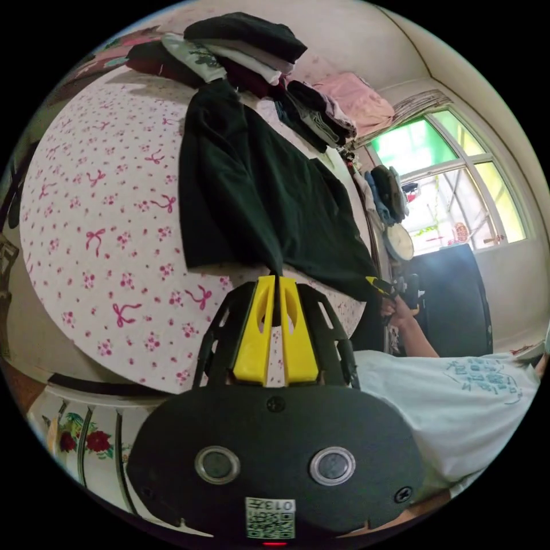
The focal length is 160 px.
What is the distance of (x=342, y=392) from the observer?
1.88 inches

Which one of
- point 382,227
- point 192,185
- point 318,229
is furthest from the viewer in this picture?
point 382,227

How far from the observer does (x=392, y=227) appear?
93.6cm

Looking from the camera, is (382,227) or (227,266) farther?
(382,227)

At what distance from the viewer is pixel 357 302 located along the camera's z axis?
477 millimetres

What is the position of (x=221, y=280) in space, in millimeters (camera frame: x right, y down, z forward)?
(-68, 0, 192)

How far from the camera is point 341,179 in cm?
63.1

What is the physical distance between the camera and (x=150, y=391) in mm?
112

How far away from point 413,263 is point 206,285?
1.35 m

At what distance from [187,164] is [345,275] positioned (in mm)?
396

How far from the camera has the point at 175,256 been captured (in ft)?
0.52

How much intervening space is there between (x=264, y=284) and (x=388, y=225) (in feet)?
3.71

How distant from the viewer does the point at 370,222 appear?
0.78 m

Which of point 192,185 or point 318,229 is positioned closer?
point 192,185

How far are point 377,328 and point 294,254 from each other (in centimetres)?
62.0

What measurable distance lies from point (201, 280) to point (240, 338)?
126 mm

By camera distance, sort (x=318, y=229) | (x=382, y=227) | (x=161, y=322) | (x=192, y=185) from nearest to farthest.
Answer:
1. (x=161, y=322)
2. (x=192, y=185)
3. (x=318, y=229)
4. (x=382, y=227)

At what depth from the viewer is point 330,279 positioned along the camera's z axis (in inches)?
13.64

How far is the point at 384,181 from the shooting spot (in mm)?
700

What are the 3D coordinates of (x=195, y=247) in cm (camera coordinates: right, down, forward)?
(-9.5, -3.8, 17.3)

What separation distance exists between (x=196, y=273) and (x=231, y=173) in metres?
0.15

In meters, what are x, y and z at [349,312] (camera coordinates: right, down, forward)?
(0.208, 0.092, 0.426)

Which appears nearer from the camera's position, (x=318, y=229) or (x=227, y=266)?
(x=227, y=266)
